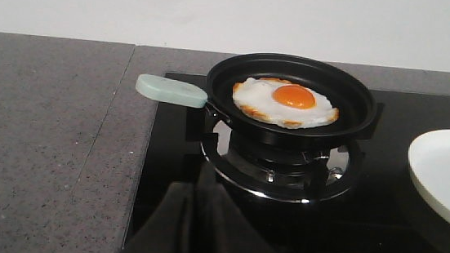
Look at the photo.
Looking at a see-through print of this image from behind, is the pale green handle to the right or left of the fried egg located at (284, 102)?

right

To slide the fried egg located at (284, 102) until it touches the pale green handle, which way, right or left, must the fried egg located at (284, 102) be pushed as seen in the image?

left

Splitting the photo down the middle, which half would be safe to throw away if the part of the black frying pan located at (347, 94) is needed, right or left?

left

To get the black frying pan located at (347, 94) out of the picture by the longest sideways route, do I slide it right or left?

left

